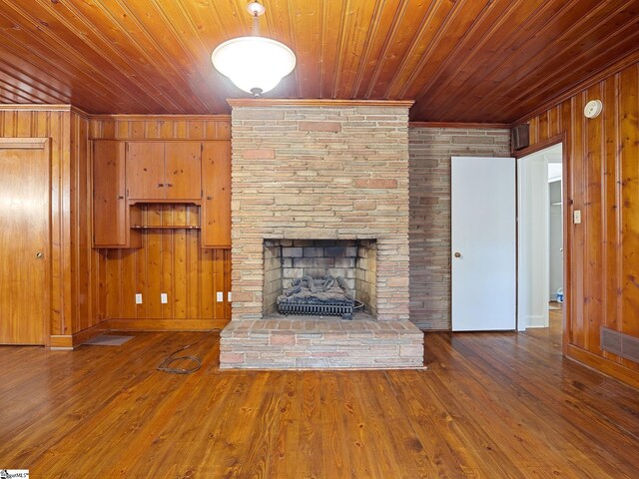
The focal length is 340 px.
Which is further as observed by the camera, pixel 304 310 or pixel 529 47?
pixel 304 310

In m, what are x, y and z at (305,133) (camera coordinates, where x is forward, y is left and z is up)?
(3.08, 0.13, 0.98)

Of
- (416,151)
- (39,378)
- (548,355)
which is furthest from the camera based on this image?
(416,151)

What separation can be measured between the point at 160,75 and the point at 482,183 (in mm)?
3438

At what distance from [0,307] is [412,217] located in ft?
14.5

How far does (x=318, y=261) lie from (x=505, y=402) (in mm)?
2035

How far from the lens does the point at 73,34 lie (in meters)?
2.15

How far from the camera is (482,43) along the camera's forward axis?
2232 millimetres

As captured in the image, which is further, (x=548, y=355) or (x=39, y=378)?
(x=548, y=355)

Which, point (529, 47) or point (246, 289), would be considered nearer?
point (529, 47)

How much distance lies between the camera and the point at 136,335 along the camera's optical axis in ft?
12.1

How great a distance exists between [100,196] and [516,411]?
422cm

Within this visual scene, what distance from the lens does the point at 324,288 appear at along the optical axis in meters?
3.38

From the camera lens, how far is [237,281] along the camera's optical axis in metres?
3.08

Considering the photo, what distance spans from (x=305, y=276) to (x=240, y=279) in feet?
2.45

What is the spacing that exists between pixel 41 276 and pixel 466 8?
4256 millimetres

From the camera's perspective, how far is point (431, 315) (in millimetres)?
3906

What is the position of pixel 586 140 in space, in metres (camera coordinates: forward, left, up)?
(2.90, -2.31, 0.86)

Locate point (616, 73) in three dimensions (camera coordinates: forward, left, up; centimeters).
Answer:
(257, -228, 128)

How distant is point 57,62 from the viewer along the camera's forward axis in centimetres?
250

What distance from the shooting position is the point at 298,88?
284 cm

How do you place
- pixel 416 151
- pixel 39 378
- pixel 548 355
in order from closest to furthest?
pixel 39 378, pixel 548 355, pixel 416 151

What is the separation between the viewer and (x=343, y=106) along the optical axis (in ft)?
10.2
